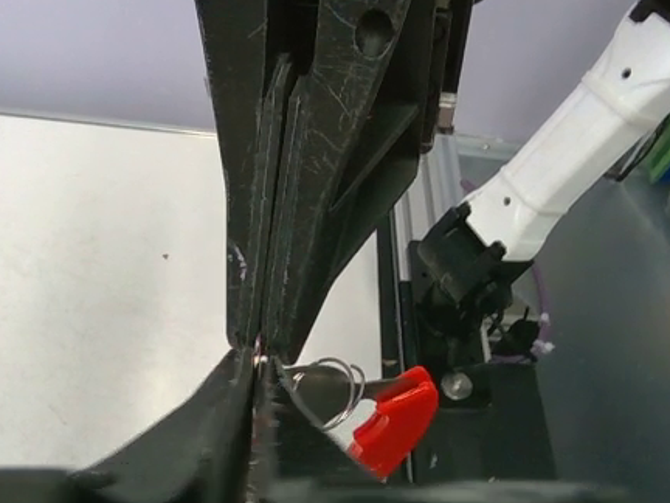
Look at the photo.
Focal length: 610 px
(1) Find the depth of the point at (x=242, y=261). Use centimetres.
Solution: 15.0 centimetres
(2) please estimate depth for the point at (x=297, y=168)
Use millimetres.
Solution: 140 millimetres
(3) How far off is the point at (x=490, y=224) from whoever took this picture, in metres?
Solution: 0.515 metres
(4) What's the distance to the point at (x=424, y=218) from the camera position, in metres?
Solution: 0.741 metres
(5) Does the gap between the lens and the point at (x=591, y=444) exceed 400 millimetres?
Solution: yes
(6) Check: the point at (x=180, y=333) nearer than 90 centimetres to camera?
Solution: yes
